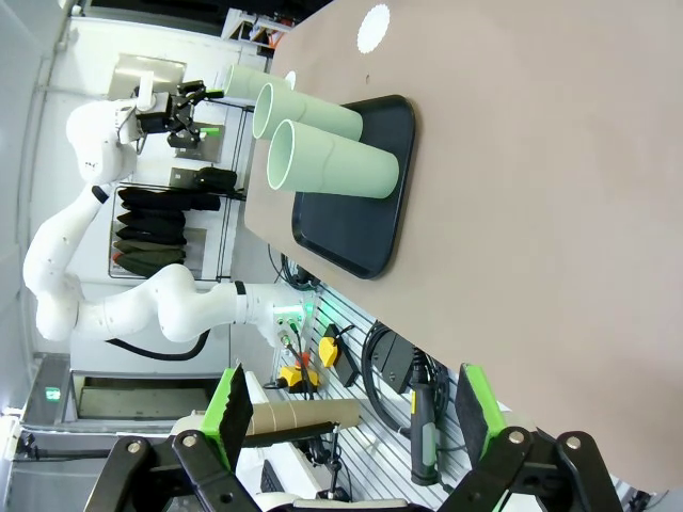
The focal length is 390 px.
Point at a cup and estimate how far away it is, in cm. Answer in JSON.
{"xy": [312, 159], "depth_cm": 43.1}
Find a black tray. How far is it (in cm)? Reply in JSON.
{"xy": [347, 229], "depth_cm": 61.9}
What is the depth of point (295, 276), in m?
1.039
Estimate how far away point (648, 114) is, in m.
0.224
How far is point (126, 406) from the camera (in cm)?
445.6
